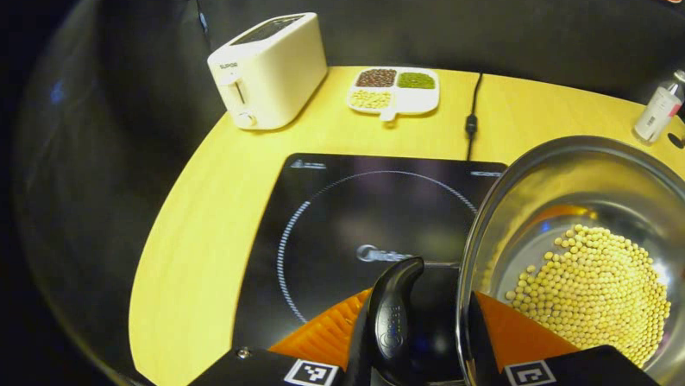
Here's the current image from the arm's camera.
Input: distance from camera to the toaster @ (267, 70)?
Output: 34.9 centimeters.
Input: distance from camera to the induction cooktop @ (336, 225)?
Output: 27.5 centimeters.
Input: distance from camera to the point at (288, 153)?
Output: 40.4 centimeters.
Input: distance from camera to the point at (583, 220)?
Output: 17.6 centimeters.
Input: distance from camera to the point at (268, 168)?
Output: 39.0 centimeters.
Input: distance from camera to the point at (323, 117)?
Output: 45.3 centimeters.
